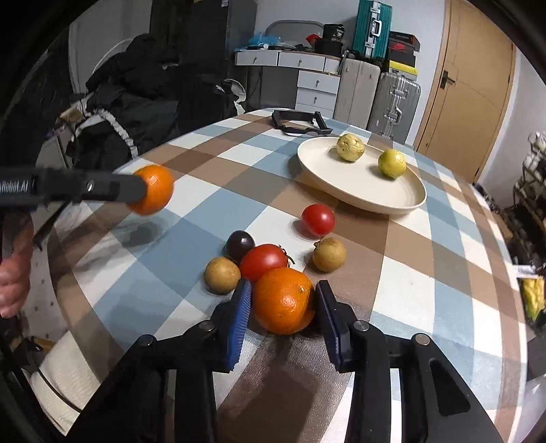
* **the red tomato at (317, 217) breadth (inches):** 1.2
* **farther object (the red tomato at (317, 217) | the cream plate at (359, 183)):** cream plate
